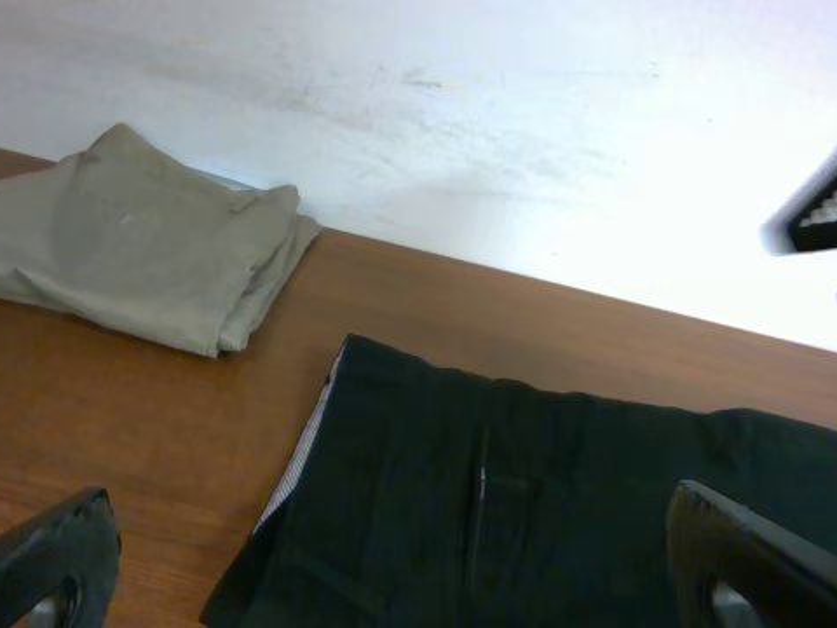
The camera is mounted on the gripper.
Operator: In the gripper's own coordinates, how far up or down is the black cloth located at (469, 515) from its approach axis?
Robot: 15.8 centimetres down
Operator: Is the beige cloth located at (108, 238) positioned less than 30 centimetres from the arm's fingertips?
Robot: no
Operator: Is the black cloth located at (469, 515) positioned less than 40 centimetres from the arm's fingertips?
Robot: yes
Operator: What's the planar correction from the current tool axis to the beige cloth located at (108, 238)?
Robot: 22.5 centimetres to the left, 6.7 centimetres down
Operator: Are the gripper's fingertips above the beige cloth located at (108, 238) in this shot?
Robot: no
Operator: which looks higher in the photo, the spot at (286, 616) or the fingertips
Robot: the fingertips
